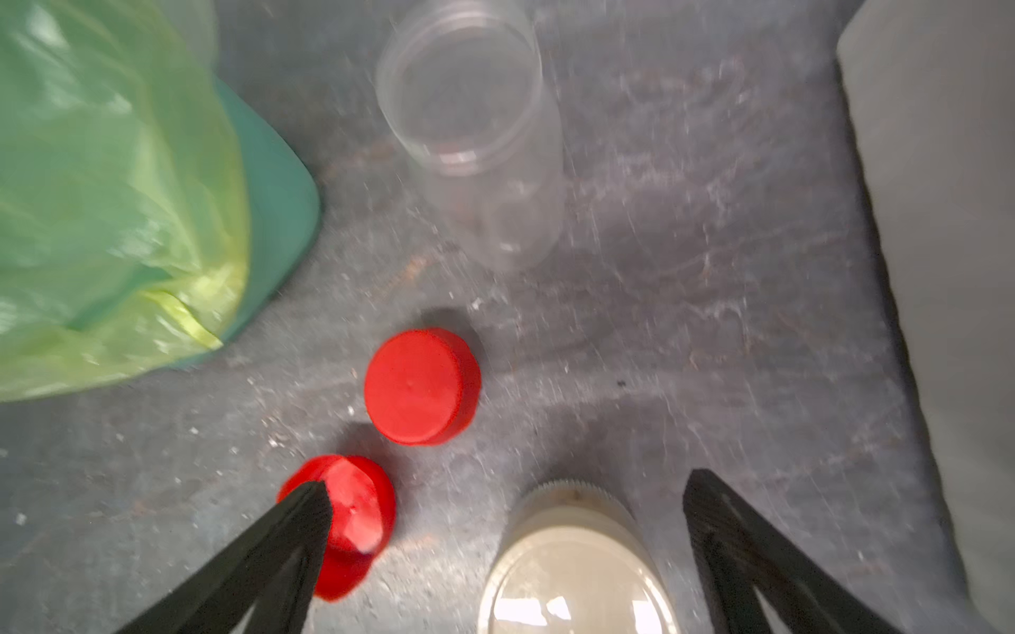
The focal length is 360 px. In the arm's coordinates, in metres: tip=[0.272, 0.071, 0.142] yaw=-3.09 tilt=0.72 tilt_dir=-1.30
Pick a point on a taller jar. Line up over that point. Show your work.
Taller jar: pixel (509, 161)
Spot straight below the gripper: (540, 445)
Gap right in the picture ≈ -0.001 m
Gap up in the picture ≈ 0.110 m
Picture right, in the arm's axes = (cos(yaw), sin(yaw)) = (cos(-3.09), sin(-3.09)) = (-0.999, -0.052)
Picture up, in the arm's axes = (-sin(yaw), cos(yaw)) = (0.052, -0.999)
Move = gap right × picture right + gap up × picture up = -0.001 × (-0.999, -0.052) + 0.110 × (0.052, -0.999) = (0.007, -0.110) m
Target = tip + move = (0.272, 0.071) + (0.007, -0.110) = (0.279, -0.039) m
Distance to move = √(0.007² + (-0.110)²) = 0.110 m
Lined up before moving (within 0.02 m)? 0.110 ≥ 0.02, so no
